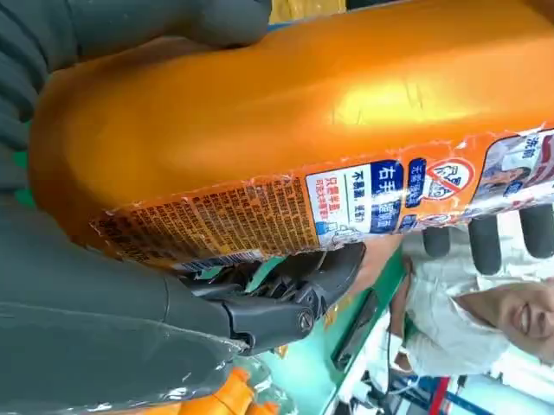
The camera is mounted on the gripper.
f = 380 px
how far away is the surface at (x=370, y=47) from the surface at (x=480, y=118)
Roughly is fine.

~0.04 m

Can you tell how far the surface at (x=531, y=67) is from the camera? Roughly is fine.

0.10 m.

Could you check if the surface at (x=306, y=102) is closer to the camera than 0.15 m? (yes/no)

Yes

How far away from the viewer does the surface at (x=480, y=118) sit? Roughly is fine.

Roughly 0.10 m.

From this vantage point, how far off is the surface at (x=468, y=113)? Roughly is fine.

0.10 m, roughly.

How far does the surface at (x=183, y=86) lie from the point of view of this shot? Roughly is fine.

0.11 m from the camera.

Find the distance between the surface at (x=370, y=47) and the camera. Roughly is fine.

About 0.11 m.

